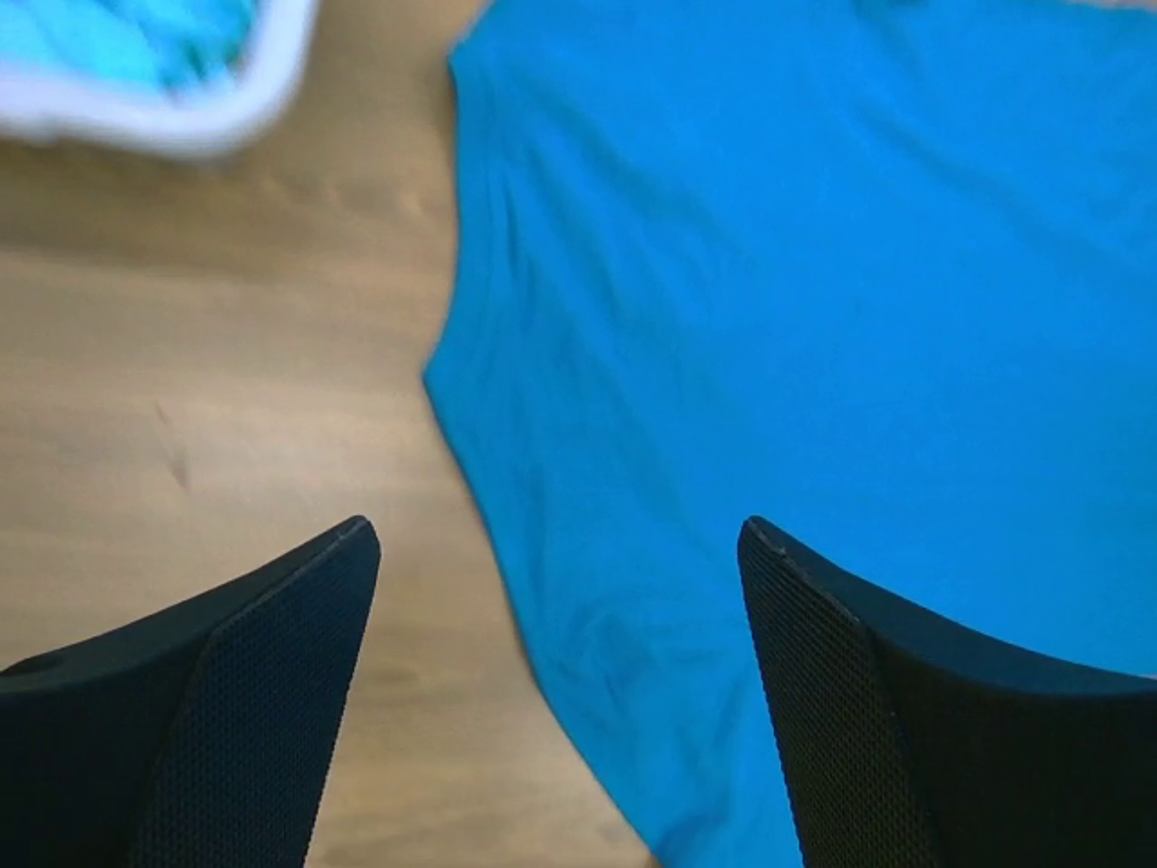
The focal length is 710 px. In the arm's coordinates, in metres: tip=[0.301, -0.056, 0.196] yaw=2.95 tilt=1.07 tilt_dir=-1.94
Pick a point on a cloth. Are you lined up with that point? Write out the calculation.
Cloth: at (808, 261)
Where the gripper would land if lowered vertically: (450, 548)
Error right in the image ≈ 0.189 m
Error up in the image ≈ 0.155 m
Image right, in the arm's axes = (cos(yaw), sin(yaw)) = (cos(2.95), sin(2.95)) = (-0.982, 0.190)
Image up, in the arm's axes = (-sin(yaw), cos(yaw)) = (-0.190, -0.982)
Move = error right * image right + error up * image up = 0.189 * (-0.982, 0.190) + 0.155 * (-0.190, -0.982) = (-0.215, -0.116) m
Goal = tip + move = (0.301, -0.056) + (-0.215, -0.116) = (0.086, -0.172) m
Length of the move = sqrt((-0.215)^2 + (-0.116)^2) = 0.244 m
Lined up (within 0.02 m)? 0.244 >= 0.02, so no
